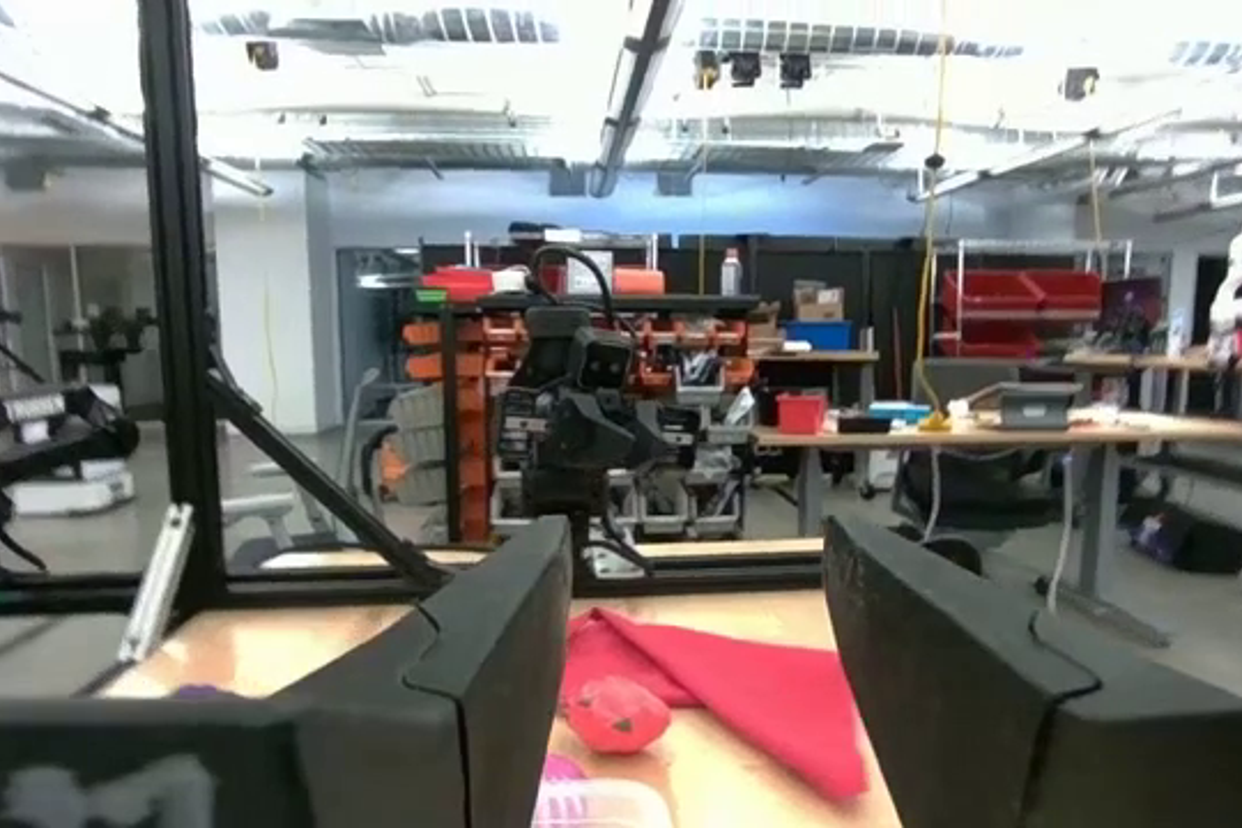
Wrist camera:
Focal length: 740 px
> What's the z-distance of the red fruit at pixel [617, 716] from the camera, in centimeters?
It's 47.2 cm away.
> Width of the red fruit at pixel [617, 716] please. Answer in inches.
Best guess: 1.9 in.
